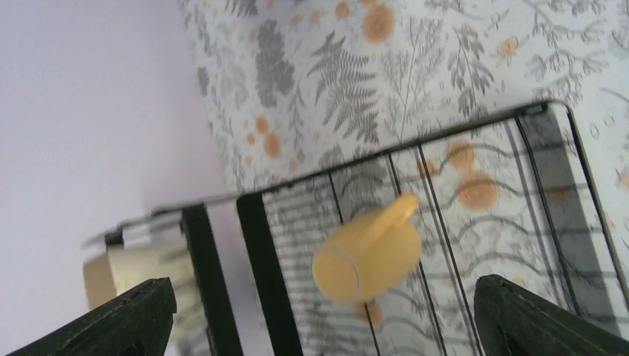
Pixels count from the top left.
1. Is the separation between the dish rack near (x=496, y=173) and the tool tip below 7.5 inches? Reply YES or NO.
NO
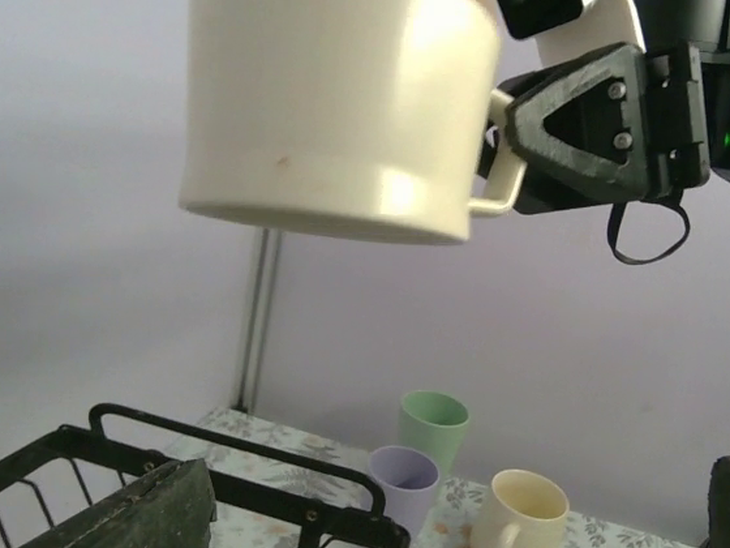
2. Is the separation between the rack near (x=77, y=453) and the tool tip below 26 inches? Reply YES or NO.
YES
